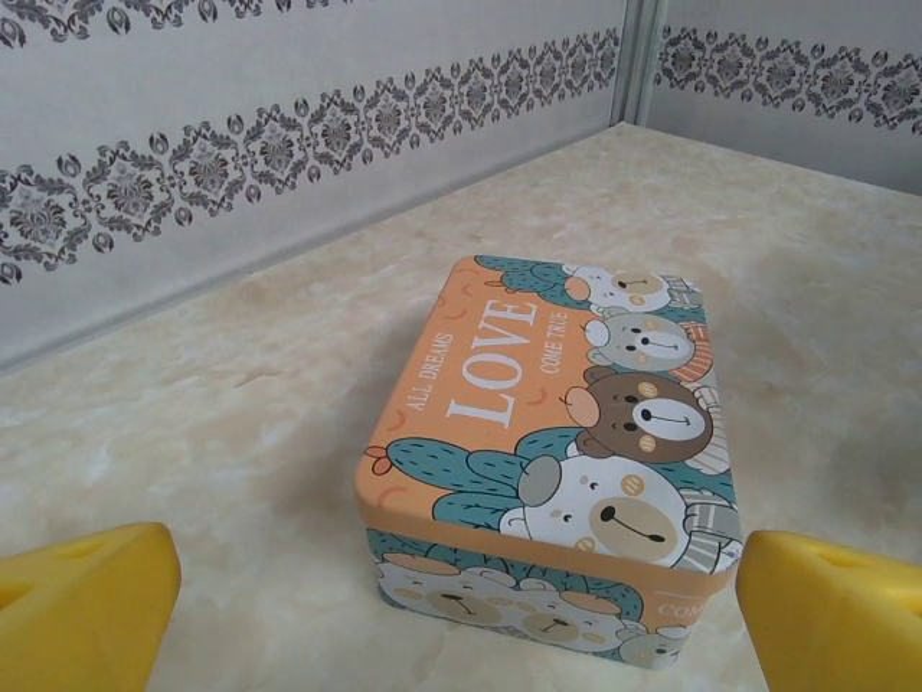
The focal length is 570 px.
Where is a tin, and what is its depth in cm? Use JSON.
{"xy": [548, 418], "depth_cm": 21.8}
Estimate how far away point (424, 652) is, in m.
0.220
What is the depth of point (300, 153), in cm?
48.3
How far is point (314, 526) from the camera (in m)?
0.266
